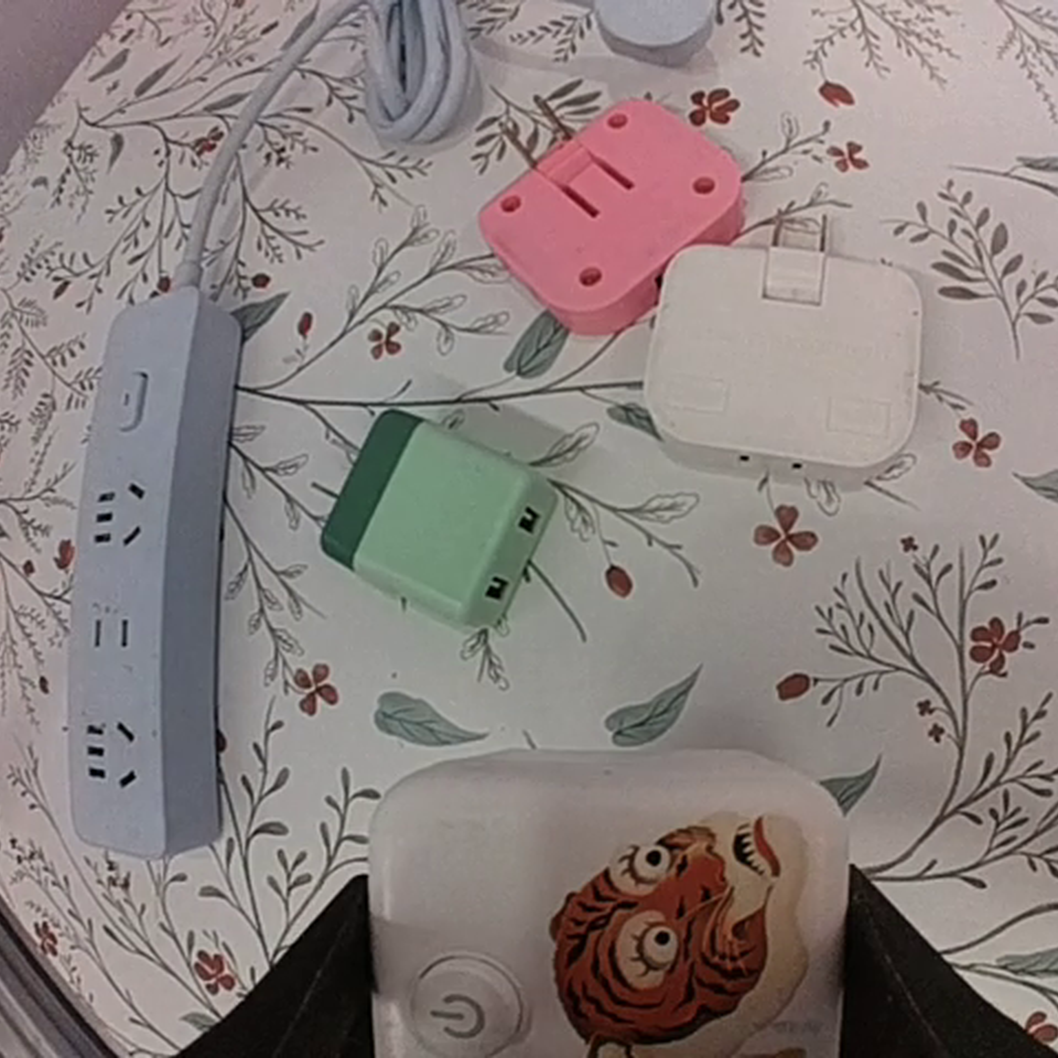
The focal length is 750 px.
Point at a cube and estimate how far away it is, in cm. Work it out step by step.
Position in the image: (437, 523)
Endpoints: (346, 479), (528, 564)
Apparent span = √((528 − 346)² + (564 − 479)²) = 201 px
Actual span ≈ 4.9 cm
Depth = focal length × actual span / apparent span = 750 × 4.9 / 201 = 18.3 cm
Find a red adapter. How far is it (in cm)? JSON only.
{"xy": [638, 188], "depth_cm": 18.8}
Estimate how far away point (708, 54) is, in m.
0.213
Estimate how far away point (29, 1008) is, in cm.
20.0
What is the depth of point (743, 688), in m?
0.172
